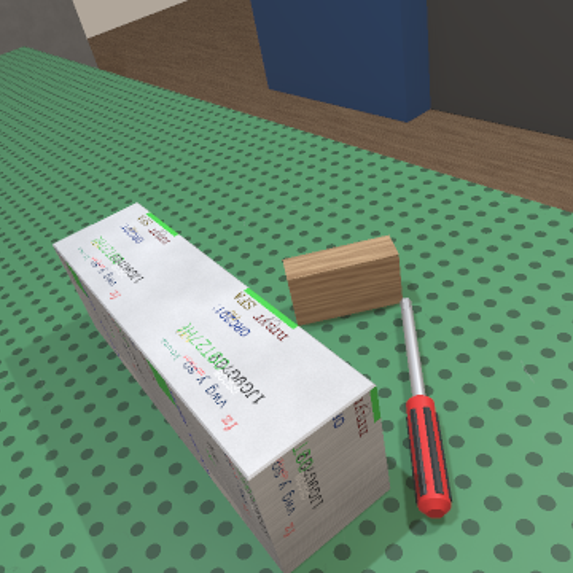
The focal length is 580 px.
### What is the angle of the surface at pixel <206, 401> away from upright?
90°

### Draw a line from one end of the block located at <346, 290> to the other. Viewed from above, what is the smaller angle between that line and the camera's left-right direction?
7°

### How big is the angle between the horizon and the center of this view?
38°

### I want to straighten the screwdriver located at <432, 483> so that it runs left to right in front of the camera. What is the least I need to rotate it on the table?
86°

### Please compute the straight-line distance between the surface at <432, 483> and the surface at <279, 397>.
7.6 centimetres

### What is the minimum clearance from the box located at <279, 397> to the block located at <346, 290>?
3.6 centimetres

